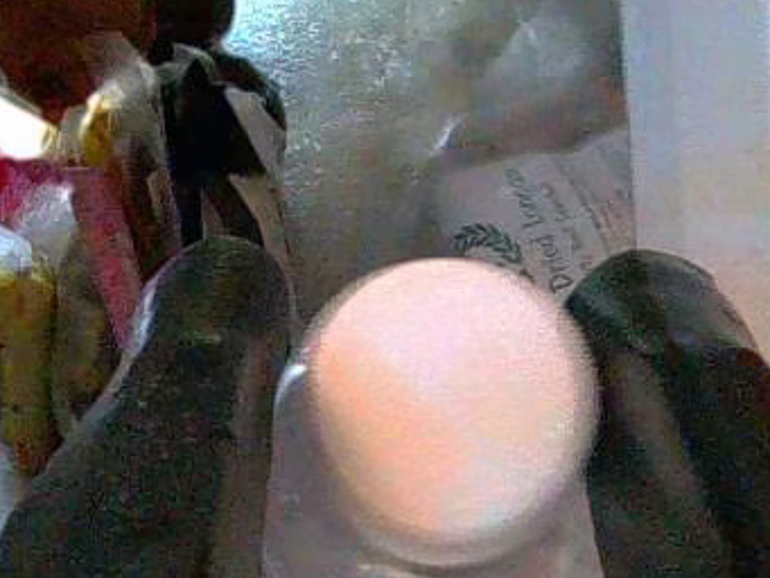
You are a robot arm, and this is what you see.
- Between the small white bottle seen at (430, 522) and the white cap seen at (450, 371), how far is it?
- 1.4 cm
- Looking at the white cap seen at (450, 371), how wide is it?
Options: 2.7 cm | 4.0 cm
- 2.7 cm
